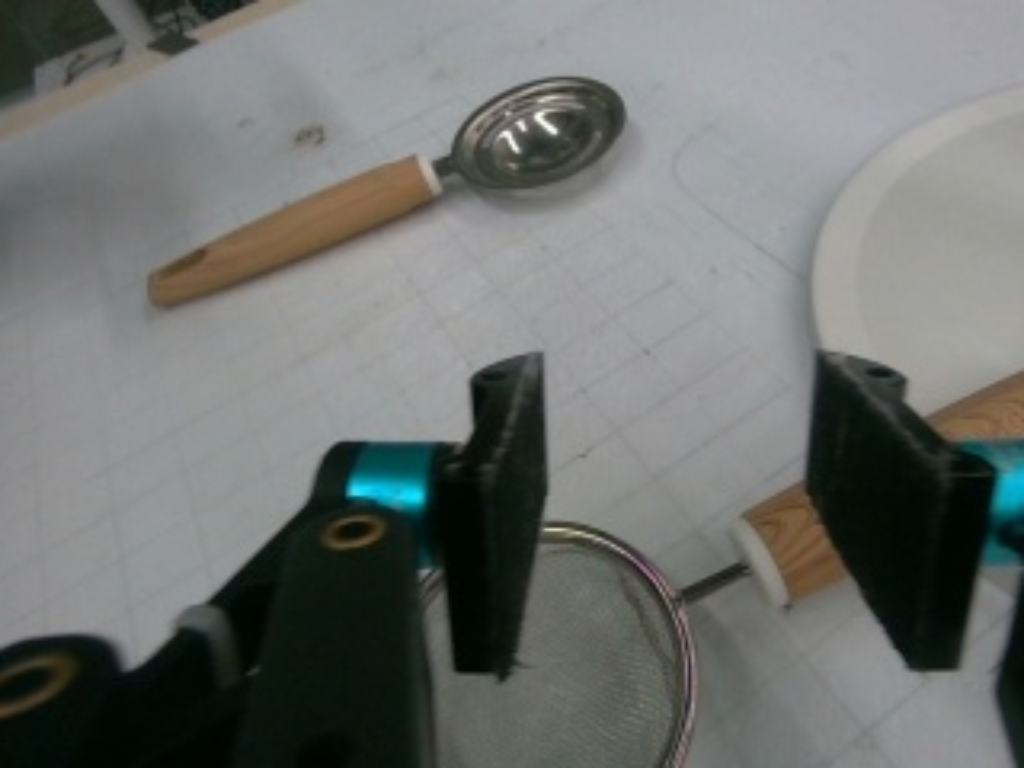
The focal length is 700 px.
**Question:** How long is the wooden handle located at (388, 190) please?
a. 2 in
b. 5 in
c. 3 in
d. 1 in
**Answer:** b. 5 in

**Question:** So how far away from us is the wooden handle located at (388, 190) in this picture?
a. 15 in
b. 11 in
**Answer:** b. 11 in

